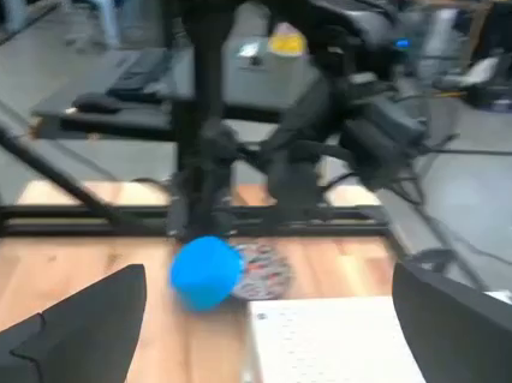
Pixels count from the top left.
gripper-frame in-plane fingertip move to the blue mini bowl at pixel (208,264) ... left by 5.0 cm, then down by 20.8 cm
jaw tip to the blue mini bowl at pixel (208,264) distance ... 44.9 cm
